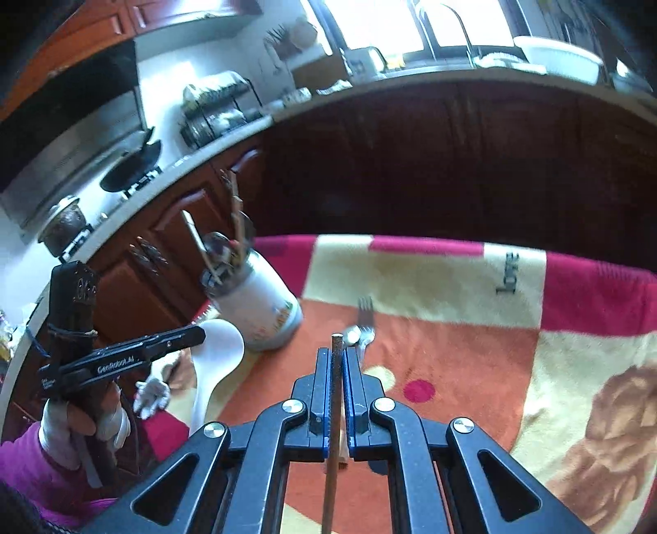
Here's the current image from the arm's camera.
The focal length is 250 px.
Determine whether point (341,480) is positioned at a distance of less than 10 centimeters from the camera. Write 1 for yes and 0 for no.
0

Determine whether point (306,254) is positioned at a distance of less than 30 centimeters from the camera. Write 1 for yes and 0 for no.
0

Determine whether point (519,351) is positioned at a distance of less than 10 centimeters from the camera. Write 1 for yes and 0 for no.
0

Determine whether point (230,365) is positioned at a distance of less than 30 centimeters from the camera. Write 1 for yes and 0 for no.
1

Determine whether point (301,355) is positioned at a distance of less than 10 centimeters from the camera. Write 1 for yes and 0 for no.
0

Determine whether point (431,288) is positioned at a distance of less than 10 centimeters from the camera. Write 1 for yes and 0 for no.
0

